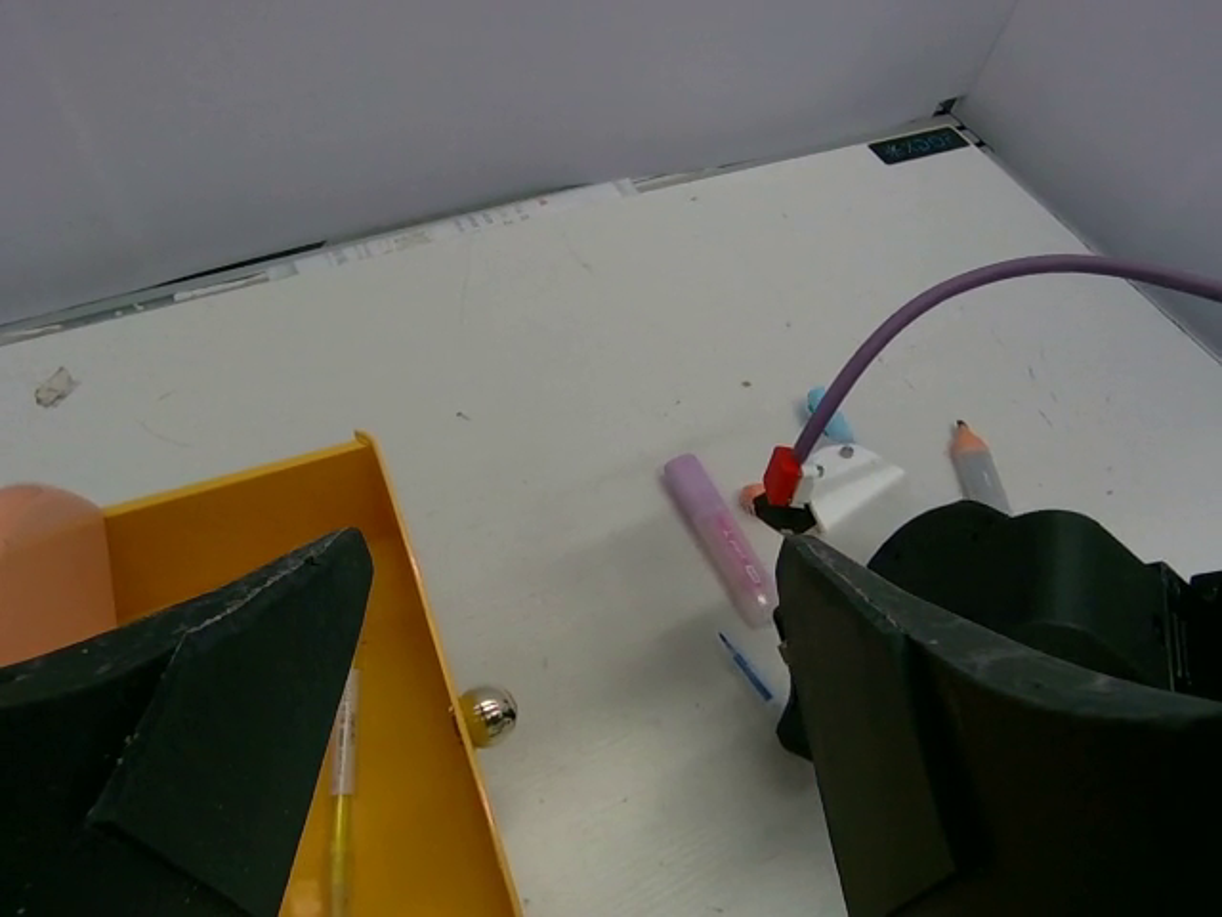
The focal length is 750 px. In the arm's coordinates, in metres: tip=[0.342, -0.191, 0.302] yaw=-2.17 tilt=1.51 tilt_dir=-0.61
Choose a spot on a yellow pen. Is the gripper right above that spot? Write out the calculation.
Yellow pen: at (340, 803)
Where the gripper would land: (523, 821)
Error right in the picture ≈ -0.073 m
Error up in the picture ≈ -0.011 m (as if seen from straight overhead; perspective puts the point's pixel above the landing spot)
Picture right, in the arm's axes = (cos(yaw), sin(yaw)) = (cos(-2.17), sin(-2.17)) = (-0.564, -0.826)
Picture up, in the arm's axes = (-sin(yaw), cos(yaw)) = (0.826, -0.564)
Move = error right × picture right + error up × picture up = -0.073 × (-0.564, -0.826) + (-0.011) × (0.826, -0.564) = (0.032, 0.067) m
Goal = tip + move = (0.342, -0.191) + (0.032, 0.067) = (0.374, -0.124) m
Distance to move = √(0.032² + 0.067²) = 0.074 m
Lined up (within 0.02 m)? 0.074 ≥ 0.02, so no
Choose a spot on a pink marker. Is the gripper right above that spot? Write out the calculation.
Pink marker: at (722, 539)
Where the gripper would land: (523, 821)
Error right in the picture ≈ 0.111 m
Error up in the picture ≈ 0.158 m
Picture right, in the arm's axes = (cos(yaw), sin(yaw)) = (cos(-2.17), sin(-2.17)) = (-0.564, -0.826)
Picture up, in the arm's axes = (-sin(yaw), cos(yaw)) = (0.826, -0.564)
Move = error right × picture right + error up × picture up = 0.111 × (-0.564, -0.826) + 0.158 × (0.826, -0.564) = (0.068, -0.181) m
Goal = tip + move = (0.342, -0.191) + (0.068, -0.181) = (0.410, -0.372) m
Distance to move = √(0.068² + (-0.181)²) = 0.193 m
Lined up (within 0.02 m)? 0.193 ≥ 0.02, so no
